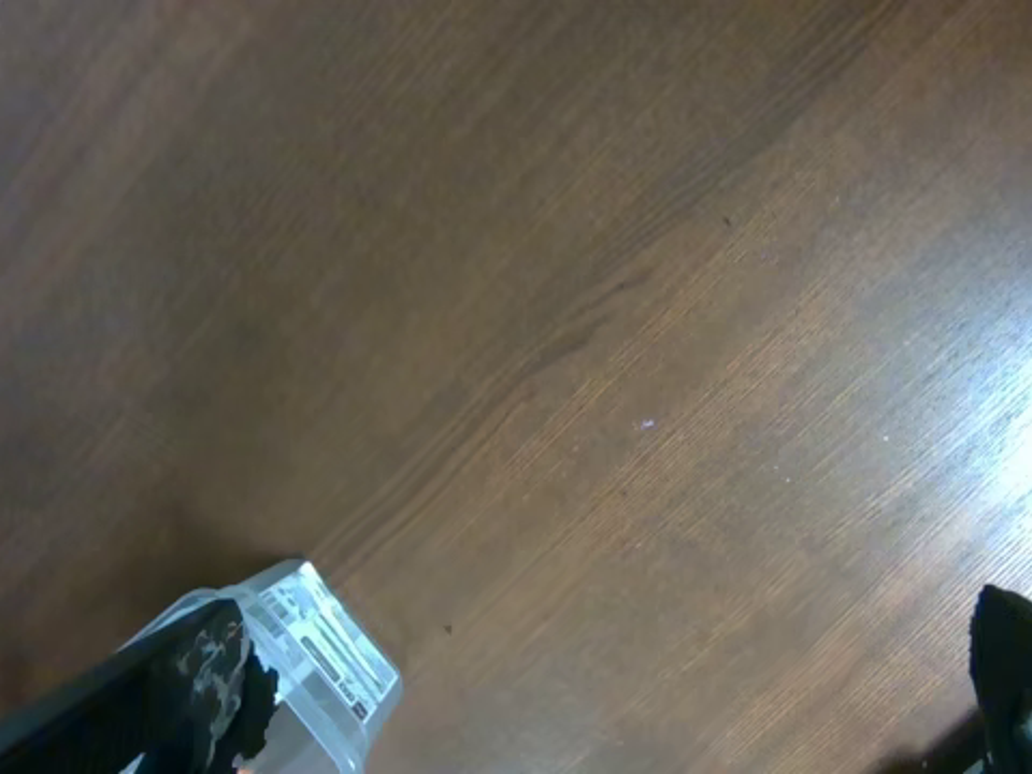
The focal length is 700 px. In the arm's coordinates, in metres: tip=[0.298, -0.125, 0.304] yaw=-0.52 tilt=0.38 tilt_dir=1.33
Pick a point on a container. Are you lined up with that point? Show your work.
Container: at (338, 678)
Spot straight below the gripper: (644, 411)
Offset right in the image: about -0.160 m
Offset up in the image: about -0.141 m
Image right, in the arm's axes = (cos(yaw), sin(yaw)) = (cos(-0.52), sin(-0.52)) = (0.868, -0.497)
Image up, in the arm's axes = (-sin(yaw), cos(yaw)) = (0.497, 0.868)
Move = offset right * image right + offset up * image up = -0.160 * (0.868, -0.497) + (-0.141) * (0.497, 0.868) = (-0.209, -0.043) m
New position = tip + move = (0.298, -0.125) + (-0.209, -0.043) = (0.089, -0.168) m
Distance to move = sqrt((-0.209)^2 + (-0.043)^2) = 0.213 m
Lined up (within 0.02 m)? 0.213 >= 0.02, so no
